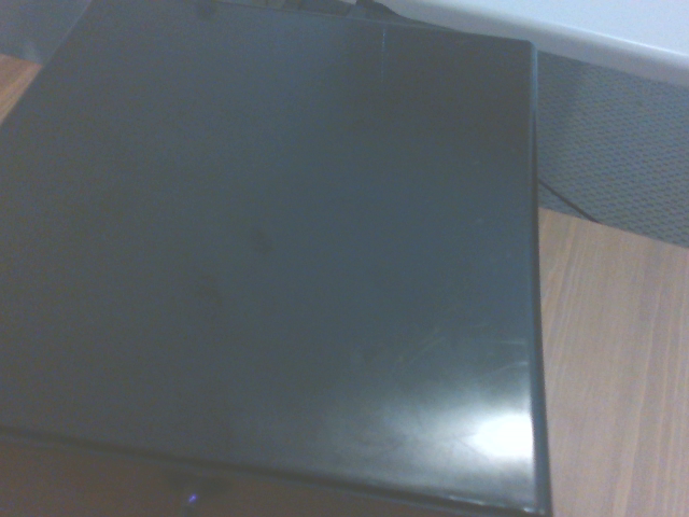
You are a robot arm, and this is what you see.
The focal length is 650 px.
The spot at (301, 437) is at a depth of 15.8 centimetres.
The spot at (453, 498) and the spot at (250, 457) sit about 4.8 centimetres from each other.
distance from the spot at (259, 336) to the spot at (301, 437) is roughly 2.9 centimetres
Measured from the camera, the spot at (250, 457) is 15.2 centimetres away.
